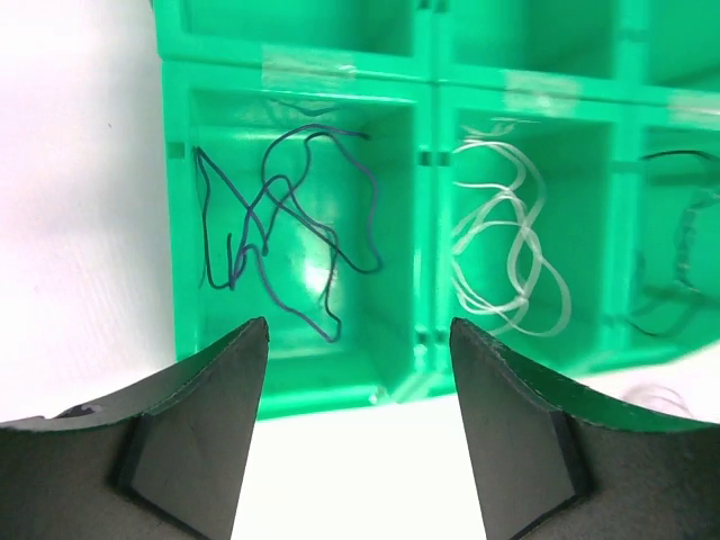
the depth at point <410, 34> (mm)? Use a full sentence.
The camera is separated from point <410, 34> by 209 mm.
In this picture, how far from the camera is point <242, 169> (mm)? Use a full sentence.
Along the camera's viewing axis, point <242, 169> is 259 mm out.
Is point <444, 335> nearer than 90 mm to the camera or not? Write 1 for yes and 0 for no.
0
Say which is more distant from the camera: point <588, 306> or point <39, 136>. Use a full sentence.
Comparing how far point <588, 306> and point <39, 136> are from the camera, the farther is point <588, 306>.
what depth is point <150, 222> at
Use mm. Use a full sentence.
In camera coordinates, point <150, 222> has a depth of 251 mm.
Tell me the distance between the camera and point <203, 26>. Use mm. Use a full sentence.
The picture puts point <203, 26> at a depth of 246 mm.
